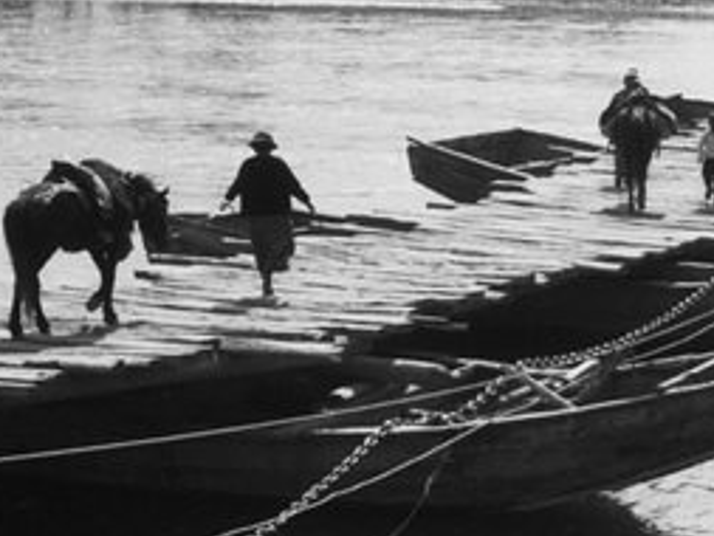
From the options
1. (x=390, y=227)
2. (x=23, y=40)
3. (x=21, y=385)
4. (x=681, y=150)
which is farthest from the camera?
(x=23, y=40)

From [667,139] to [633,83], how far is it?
6.65 meters

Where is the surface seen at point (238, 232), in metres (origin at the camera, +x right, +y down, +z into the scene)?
(-1.17, -0.35, 19.61)

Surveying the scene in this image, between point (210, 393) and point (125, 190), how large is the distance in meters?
2.16

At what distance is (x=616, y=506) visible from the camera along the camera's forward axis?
15141 mm

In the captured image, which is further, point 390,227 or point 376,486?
point 390,227

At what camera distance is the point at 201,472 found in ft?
47.8

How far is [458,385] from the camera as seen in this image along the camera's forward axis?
1483 centimetres

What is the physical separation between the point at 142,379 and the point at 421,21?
63.6 meters

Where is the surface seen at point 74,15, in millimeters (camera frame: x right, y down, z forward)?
(-11234, -10102, 80304)

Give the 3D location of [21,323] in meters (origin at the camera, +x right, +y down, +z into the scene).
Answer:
(-2.59, 0.43, 15.48)

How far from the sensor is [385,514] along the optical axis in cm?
1470

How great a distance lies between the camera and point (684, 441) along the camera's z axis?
13737 millimetres

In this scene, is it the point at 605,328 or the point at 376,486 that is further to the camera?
the point at 605,328

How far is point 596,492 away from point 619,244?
5521 mm

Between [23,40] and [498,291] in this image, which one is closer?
[498,291]

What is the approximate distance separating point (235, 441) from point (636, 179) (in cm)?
857

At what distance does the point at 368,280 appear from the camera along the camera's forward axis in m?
17.3

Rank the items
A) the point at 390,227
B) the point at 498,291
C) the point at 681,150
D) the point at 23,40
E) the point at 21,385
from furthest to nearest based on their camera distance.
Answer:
the point at 23,40 → the point at 681,150 → the point at 390,227 → the point at 498,291 → the point at 21,385

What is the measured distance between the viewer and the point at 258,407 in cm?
1525

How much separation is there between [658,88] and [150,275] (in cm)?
3237

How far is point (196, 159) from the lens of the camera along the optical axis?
35.5 meters

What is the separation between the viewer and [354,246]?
1921cm
